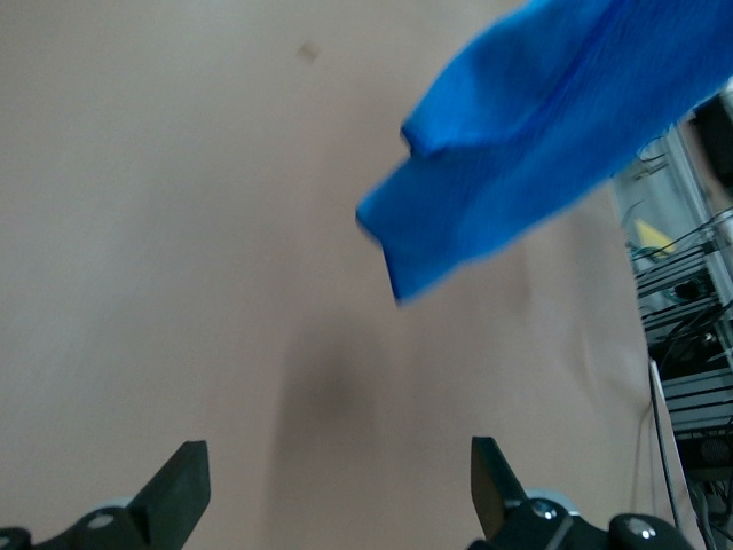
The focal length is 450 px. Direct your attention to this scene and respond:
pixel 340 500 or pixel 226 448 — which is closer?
pixel 226 448

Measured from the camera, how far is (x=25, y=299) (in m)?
0.323

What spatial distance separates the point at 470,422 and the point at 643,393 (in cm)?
40.4

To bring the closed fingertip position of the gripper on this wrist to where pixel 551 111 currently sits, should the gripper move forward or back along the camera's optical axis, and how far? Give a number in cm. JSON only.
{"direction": "forward", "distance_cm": 6.8}

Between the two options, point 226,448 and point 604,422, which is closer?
point 226,448

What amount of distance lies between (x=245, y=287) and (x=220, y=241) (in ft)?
0.169

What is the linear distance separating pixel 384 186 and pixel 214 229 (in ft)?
0.712

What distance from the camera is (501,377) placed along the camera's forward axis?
560mm

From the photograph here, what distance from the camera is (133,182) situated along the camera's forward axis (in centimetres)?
40.5

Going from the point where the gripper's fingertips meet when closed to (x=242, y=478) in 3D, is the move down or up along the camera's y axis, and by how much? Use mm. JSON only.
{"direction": "down", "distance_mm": 96}

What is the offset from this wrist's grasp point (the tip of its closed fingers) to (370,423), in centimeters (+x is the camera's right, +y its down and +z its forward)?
(1.1, 7.8, 27.0)

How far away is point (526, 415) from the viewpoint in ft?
1.824

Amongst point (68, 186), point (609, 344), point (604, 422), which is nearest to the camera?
point (68, 186)

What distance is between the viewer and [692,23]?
0.207 meters

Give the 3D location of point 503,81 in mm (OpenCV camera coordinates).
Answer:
(71, -105, 234)

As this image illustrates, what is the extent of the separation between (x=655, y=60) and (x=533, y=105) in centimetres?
5.9

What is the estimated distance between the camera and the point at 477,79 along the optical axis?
23.8 centimetres

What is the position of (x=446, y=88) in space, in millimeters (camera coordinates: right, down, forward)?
(42, -105, 243)

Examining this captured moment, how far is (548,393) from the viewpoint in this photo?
59.7 cm

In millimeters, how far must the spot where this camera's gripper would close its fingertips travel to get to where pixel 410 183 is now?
165

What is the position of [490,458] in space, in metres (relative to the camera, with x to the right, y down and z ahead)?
(0.036, 0.053, 0.132)

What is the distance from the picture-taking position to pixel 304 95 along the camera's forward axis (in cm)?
57.6

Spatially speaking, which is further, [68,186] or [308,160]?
[308,160]

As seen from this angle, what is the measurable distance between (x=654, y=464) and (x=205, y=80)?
811 mm

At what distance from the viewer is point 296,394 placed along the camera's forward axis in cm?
40.5

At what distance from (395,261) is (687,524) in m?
0.668

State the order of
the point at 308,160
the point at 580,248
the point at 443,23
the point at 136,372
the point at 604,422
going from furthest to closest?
the point at 443,23 → the point at 580,248 → the point at 604,422 → the point at 308,160 → the point at 136,372
